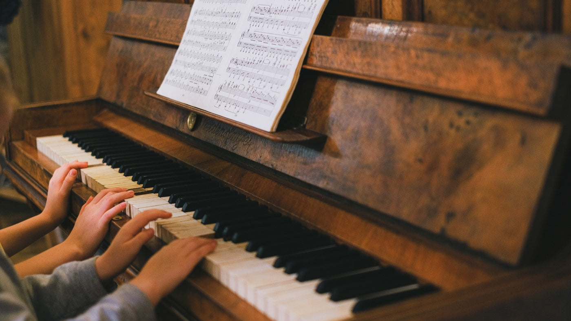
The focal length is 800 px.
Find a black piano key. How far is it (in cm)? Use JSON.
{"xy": [391, 296], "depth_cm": 79.1}
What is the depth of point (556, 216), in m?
0.890
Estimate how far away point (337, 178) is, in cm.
95.6
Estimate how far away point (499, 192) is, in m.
0.810
